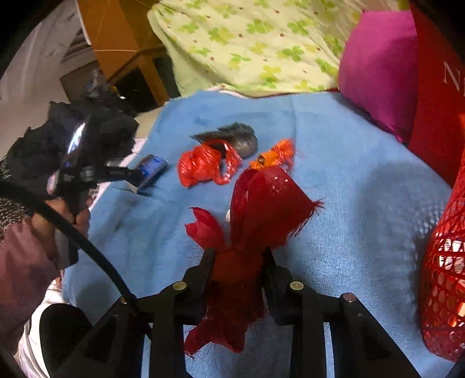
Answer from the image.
### Estimate the actual length of the red plastic bag near (199, 164). Report lengths in m. A rough figure will do. Just the number.
0.10

### Estimate the distance that separates the red plastic bag near (199, 164) and the blue cloth near (364, 246). Report lengths in m. A rough figure will do. Just the number.
0.24

